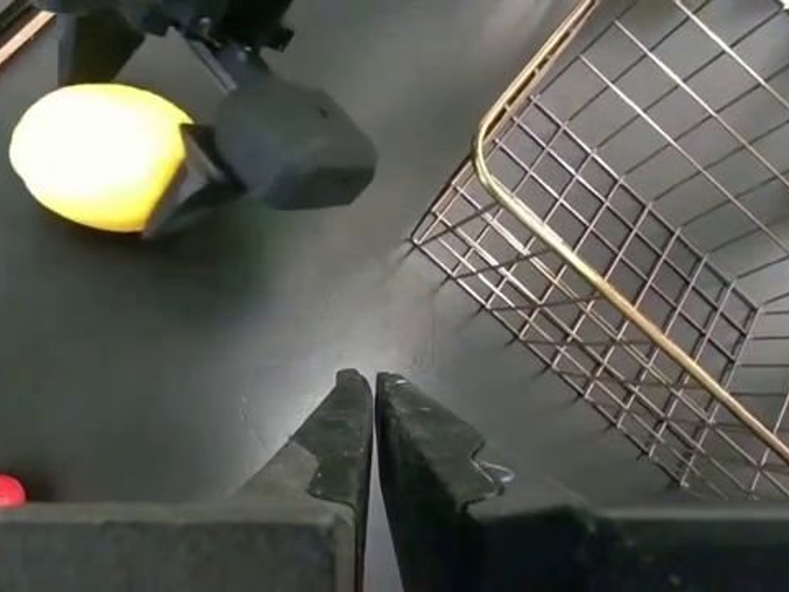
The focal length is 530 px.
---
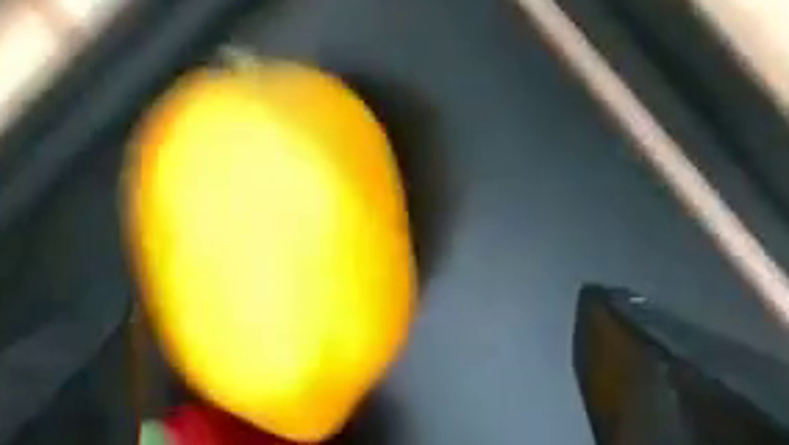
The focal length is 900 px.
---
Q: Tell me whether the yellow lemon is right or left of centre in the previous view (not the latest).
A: left
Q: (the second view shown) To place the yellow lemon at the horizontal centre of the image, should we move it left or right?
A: right
